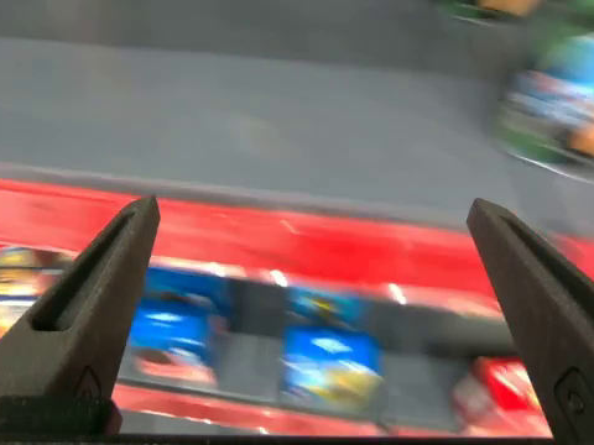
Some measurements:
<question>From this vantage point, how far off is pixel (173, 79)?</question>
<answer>0.293 m or so.</answer>
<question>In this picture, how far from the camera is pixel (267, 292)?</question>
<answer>Somewhere near 0.640 m.</answer>
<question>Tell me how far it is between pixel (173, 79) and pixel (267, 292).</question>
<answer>I get 0.411 m.</answer>
